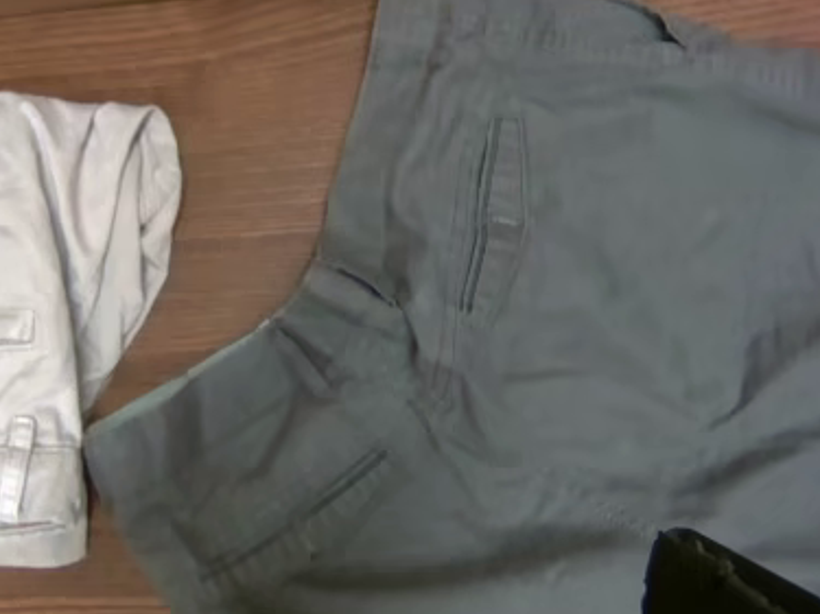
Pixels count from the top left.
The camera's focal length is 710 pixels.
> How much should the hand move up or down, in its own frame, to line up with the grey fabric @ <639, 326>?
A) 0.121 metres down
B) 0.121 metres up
A
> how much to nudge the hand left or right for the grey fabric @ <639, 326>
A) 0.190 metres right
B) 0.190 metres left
A
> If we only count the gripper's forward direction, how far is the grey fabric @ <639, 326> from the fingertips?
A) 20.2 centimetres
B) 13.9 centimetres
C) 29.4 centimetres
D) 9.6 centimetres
C
